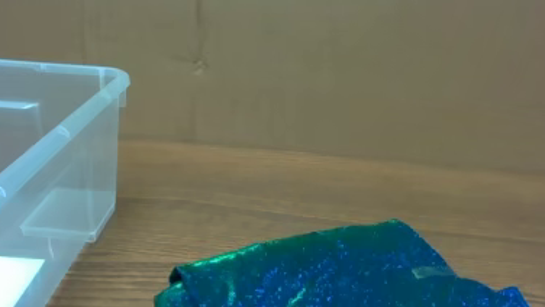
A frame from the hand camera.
How far away from the viewer does the surface at x=405, y=144 sit? Roughly is fine. That's 0.64 metres.
How far away from the viewer does the surface at x=223, y=216 sit? Roughly is fine. That's 0.48 metres.
How far away from the viewer does the surface at x=537, y=167 sit? Roughly is fine. That's 0.65 metres.
